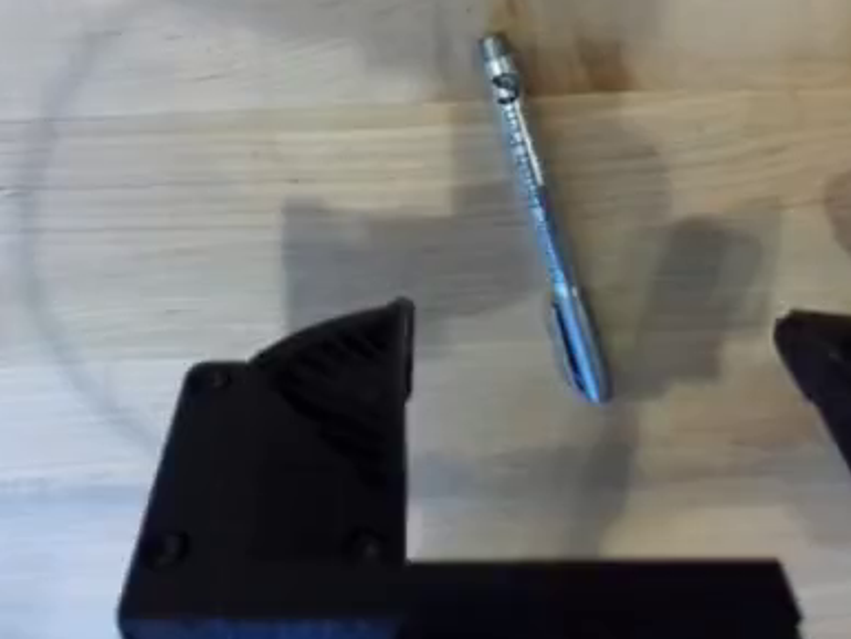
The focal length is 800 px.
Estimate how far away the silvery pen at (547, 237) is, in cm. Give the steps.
Real size ≈ 14.3 cm
Opposite edges: (487, 35), (596, 402)
Size in pixels = sqrt((596 - 487)^2 + (402 - 35)^2) = 383 px
Depth = focal length * real size / size in pixels = 800 * 14.3 / 383 = 29.9 cm
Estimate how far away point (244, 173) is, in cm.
29.4
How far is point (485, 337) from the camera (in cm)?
31.0
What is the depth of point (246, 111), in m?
0.29
